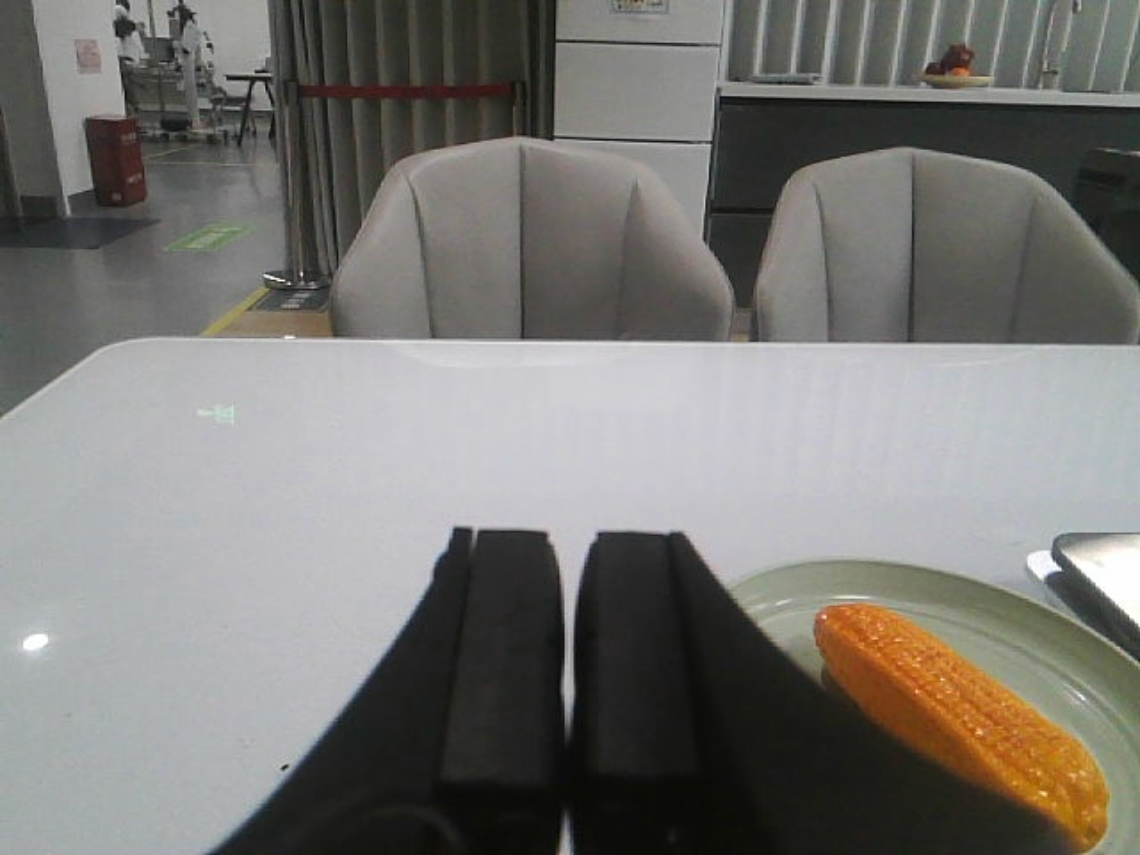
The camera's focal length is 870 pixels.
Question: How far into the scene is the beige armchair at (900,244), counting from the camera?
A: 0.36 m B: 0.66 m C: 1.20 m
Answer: C

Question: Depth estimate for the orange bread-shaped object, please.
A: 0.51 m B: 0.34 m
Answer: B

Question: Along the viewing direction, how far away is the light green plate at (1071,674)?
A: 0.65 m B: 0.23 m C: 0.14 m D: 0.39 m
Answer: D

